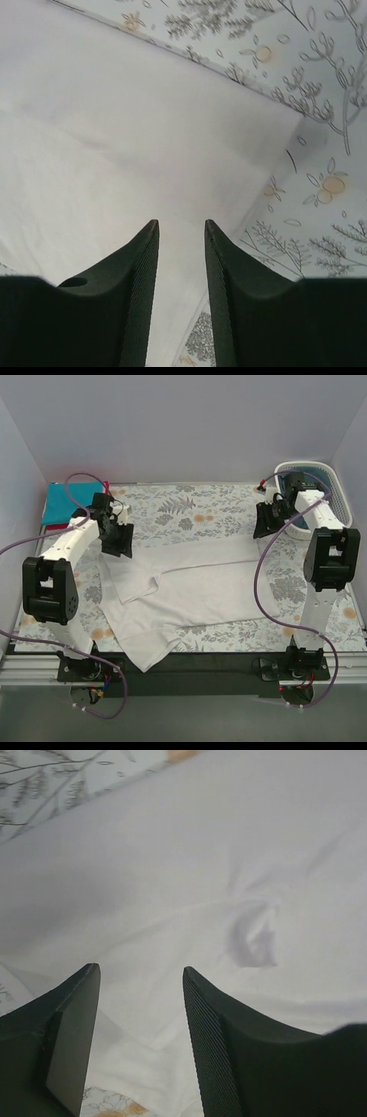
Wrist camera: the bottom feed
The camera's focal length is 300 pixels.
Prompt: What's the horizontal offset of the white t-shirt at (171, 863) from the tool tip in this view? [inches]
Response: right 0.8 inches

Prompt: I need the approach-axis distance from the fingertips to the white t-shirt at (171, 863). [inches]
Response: roughly 3.5 inches

